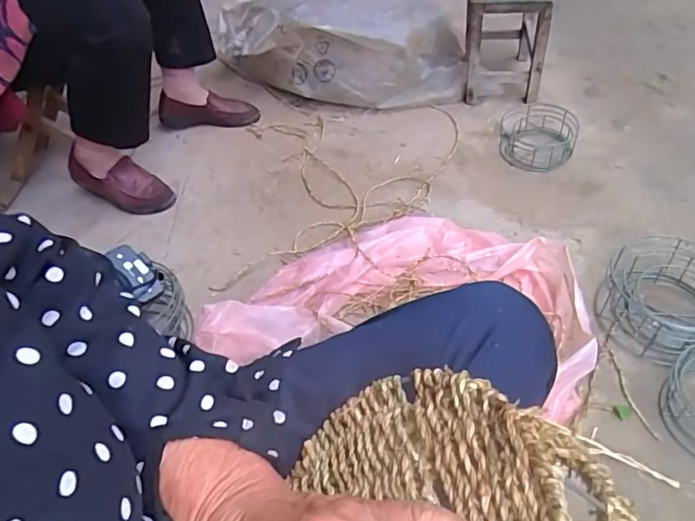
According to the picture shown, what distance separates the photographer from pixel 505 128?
1327mm

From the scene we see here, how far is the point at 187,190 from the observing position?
1295 millimetres

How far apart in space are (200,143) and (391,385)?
123.3cm

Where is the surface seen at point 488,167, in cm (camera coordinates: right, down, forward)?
(34.3, -22.5, 127.1)

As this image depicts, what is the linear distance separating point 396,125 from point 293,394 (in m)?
1.181

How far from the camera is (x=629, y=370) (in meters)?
0.862

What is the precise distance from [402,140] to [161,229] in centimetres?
63.1

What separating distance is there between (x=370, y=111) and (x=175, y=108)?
513mm

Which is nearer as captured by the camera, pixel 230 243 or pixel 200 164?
pixel 230 243

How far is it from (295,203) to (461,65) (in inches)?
27.41

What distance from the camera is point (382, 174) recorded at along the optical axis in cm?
129.7

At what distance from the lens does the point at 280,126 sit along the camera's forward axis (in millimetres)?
1464

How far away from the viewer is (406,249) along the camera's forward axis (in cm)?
105.0

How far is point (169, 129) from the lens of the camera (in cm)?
145.8

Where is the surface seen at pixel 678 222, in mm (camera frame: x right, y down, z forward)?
(681, -77, 1046)

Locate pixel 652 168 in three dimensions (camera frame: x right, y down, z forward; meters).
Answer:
(0.710, -0.214, 1.187)

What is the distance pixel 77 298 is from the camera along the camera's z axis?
32.0cm

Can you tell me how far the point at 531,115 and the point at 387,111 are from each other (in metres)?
0.394

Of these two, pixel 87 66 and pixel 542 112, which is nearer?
pixel 87 66

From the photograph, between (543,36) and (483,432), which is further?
(543,36)

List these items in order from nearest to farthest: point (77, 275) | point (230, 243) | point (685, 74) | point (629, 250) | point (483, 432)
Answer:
1. point (483, 432)
2. point (77, 275)
3. point (629, 250)
4. point (230, 243)
5. point (685, 74)

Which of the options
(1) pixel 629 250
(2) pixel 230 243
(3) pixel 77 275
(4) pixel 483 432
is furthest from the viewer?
(2) pixel 230 243

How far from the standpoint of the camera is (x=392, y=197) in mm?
1225
